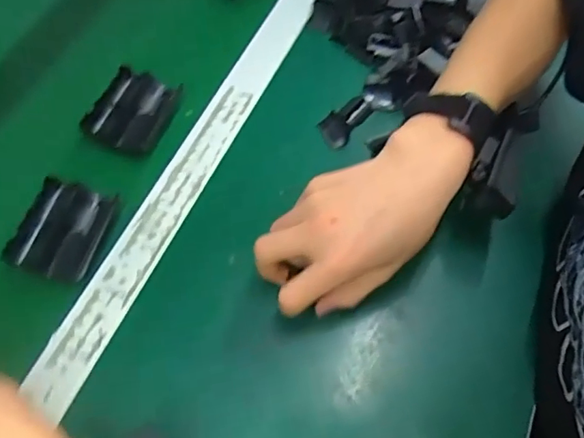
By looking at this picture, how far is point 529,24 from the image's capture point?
0.390 m

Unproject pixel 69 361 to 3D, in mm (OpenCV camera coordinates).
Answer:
(-163, 105, 382)

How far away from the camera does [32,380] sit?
1.224 feet

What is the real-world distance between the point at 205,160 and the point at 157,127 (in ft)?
0.188

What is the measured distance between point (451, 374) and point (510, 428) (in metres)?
0.053

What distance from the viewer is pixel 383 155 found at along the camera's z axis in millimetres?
360

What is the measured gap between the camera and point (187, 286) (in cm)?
41.1

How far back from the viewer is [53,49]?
1.776ft

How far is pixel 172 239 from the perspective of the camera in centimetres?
42.7

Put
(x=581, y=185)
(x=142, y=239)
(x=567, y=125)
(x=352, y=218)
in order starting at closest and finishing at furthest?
(x=352, y=218)
(x=581, y=185)
(x=142, y=239)
(x=567, y=125)

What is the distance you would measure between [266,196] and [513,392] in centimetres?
24.4

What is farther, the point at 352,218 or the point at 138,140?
the point at 138,140

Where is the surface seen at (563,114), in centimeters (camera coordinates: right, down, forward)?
(24.8, -9.5, 48.1)

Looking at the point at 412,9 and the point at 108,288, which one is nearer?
the point at 108,288

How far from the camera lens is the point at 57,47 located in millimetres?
541

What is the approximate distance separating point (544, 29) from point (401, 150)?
0.503ft

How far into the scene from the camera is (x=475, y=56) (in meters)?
0.386

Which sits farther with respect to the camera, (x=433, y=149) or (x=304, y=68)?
(x=304, y=68)

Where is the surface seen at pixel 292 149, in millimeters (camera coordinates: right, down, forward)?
(0, -64, 475)

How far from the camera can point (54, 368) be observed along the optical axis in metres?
0.378

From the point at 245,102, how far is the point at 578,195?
11.48 inches

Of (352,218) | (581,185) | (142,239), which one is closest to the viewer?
(352,218)

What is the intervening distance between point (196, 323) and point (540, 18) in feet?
1.139
